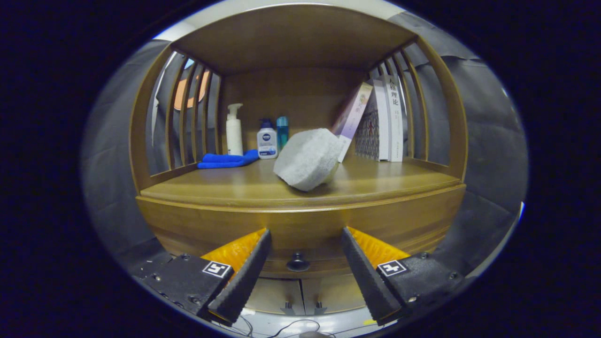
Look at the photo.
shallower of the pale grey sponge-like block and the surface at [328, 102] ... The pale grey sponge-like block.
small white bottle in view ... Yes.
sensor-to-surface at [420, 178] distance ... 178 millimeters.
